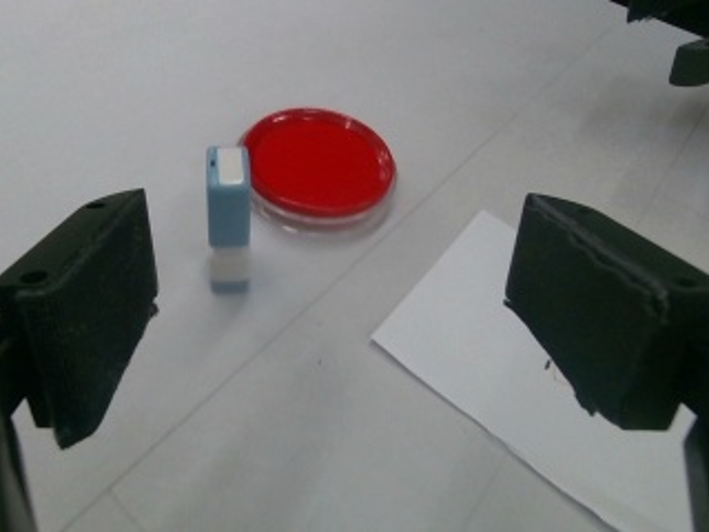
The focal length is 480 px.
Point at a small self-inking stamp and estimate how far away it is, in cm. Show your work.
Position in the image: (227, 160)
Endpoints: (209, 219), (249, 219)
Span in pixels = 249 - 209 = 40 px
Physical span ~ 1.4 cm
Distance = focal length * physical span / span in pixels = 480 * 1.4 / 40 = 16.8 cm
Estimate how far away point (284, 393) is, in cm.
17.5
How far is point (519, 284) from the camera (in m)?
0.10
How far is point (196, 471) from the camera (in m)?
0.16
